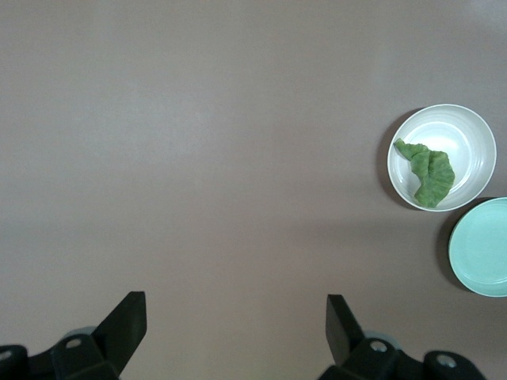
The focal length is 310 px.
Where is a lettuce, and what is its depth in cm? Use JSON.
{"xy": [429, 172], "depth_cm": 57.4}
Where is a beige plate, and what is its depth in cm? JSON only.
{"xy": [466, 134], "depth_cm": 57.3}
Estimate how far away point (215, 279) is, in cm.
62.9
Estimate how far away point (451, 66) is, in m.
0.563
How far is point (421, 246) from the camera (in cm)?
61.1
